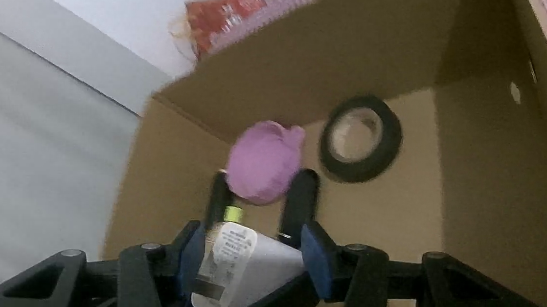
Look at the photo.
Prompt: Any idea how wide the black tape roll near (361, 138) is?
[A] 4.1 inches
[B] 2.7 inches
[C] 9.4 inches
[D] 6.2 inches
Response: [B] 2.7 inches

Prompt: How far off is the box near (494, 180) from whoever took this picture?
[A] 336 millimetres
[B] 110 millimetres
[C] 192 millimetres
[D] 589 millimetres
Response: [C] 192 millimetres

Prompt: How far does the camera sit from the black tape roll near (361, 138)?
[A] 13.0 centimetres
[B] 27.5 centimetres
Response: [B] 27.5 centimetres

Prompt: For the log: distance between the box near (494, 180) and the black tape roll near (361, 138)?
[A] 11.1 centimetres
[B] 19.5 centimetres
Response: [A] 11.1 centimetres

